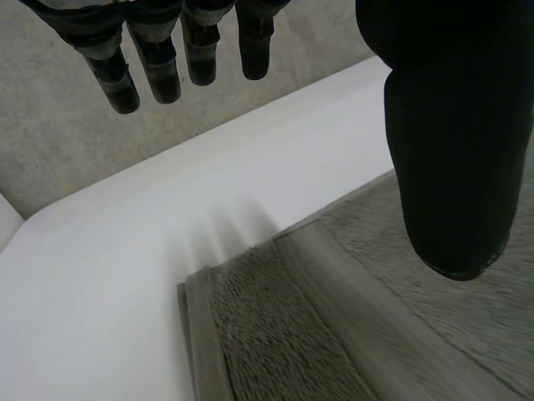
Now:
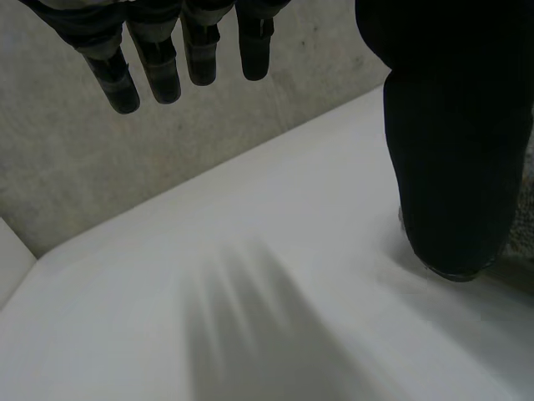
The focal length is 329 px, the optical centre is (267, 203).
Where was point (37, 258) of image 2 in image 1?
[24, 219]
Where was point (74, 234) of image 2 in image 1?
[65, 193]
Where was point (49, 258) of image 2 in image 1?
[38, 218]
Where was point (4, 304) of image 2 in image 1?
out of view
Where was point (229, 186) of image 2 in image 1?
[239, 146]
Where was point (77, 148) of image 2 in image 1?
[66, 96]
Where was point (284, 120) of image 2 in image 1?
[300, 75]
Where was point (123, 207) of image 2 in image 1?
[119, 166]
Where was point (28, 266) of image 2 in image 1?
[15, 227]
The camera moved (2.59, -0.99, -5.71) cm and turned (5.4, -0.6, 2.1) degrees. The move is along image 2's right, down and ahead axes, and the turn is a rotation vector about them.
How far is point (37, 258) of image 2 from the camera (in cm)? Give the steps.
In image 1: (24, 219)
Lens distortion: small
Corrected for the turn = (24, 219) rotated by (-5.4, 0.6, -2.1) degrees = (28, 259)
Shift in x = 28 - 37 = -9 px, too small to triangulate
Depth ≈ 63.6 cm
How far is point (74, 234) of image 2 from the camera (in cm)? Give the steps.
In image 1: (65, 193)
Lens distortion: small
Corrected for the turn = (65, 193) rotated by (-5.4, 0.6, -2.1) degrees = (70, 231)
Shift in x = 70 - 74 = -4 px, too small to triangulate
Depth ≈ 64.7 cm
